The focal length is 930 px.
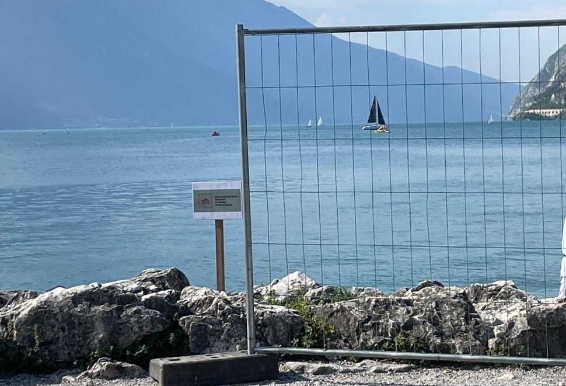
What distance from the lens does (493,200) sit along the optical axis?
102 ft

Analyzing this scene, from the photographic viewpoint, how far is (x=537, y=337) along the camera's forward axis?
7.14 m

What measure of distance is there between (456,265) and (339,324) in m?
10.9

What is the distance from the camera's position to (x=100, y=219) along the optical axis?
33469mm

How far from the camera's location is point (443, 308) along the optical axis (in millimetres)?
7418

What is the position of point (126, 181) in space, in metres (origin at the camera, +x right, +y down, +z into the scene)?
(-8.75, -0.62, 52.16)

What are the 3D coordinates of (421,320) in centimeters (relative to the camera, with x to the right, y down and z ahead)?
(109, 100, 731)

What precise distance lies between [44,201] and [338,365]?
36.1 meters

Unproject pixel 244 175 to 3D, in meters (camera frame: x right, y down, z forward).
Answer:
(-0.28, -0.13, 6.80)

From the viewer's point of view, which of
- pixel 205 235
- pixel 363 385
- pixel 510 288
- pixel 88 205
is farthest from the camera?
pixel 88 205

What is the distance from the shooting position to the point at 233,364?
6.80 metres

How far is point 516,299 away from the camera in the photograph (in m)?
8.03

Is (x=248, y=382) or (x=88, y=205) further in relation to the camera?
(x=88, y=205)

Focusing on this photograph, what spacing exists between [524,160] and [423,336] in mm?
39579

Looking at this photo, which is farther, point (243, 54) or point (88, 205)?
point (88, 205)

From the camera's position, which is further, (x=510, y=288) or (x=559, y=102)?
(x=510, y=288)

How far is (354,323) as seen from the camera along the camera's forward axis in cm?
738

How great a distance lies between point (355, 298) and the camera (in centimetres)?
796

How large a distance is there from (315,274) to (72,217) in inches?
758

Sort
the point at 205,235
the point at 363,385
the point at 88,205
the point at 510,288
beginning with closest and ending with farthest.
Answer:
the point at 363,385
the point at 510,288
the point at 205,235
the point at 88,205

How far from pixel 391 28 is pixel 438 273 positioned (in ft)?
37.6

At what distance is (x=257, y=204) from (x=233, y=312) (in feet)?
80.3

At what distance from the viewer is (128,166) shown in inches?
2611
